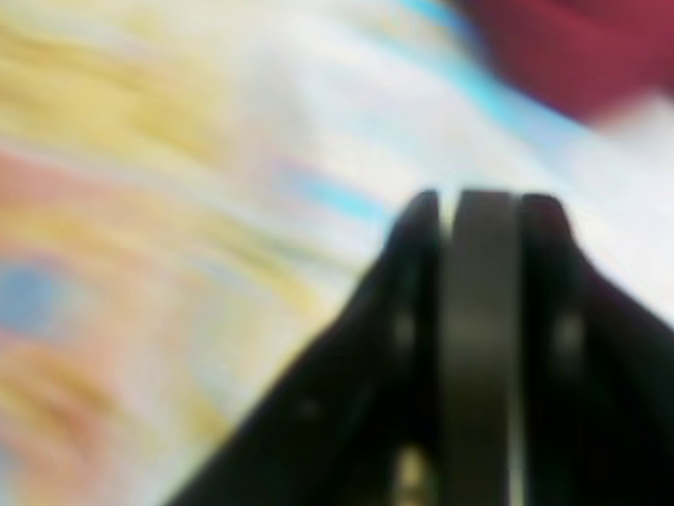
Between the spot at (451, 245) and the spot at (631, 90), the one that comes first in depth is the spot at (451, 245).
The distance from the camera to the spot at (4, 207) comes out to 0.19 m.
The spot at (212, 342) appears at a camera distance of 0.19 m.
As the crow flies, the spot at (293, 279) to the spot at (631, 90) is 0.08 m.
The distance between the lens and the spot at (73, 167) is 0.19 m.
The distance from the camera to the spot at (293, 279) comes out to 0.19 m.
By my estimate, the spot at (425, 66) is 0.20 m from the camera.
